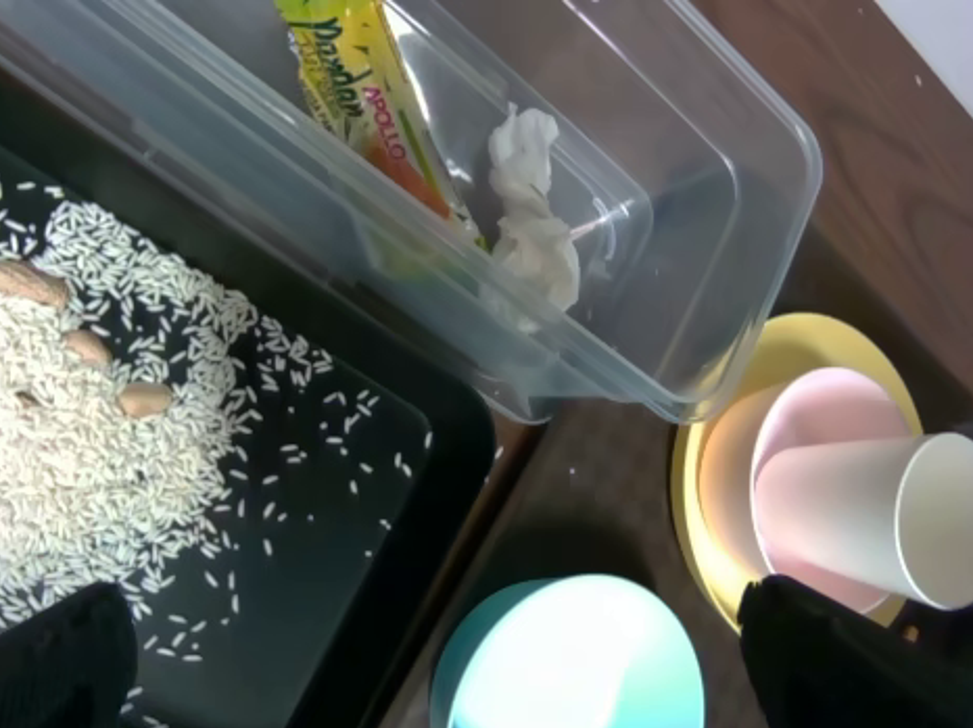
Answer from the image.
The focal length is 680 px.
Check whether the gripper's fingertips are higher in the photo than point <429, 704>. Yes.
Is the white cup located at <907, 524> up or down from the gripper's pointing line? You'd move down.
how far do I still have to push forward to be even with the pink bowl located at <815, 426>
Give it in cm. Approximately 23.6 centimeters.
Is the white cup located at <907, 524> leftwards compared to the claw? No.
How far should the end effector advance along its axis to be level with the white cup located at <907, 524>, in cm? About 15.5 centimeters along the axis.
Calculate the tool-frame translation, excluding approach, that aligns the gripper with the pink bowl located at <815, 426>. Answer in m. Move the gripper 0.200 meters to the right and 0.107 meters down.
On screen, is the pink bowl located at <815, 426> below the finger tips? No.
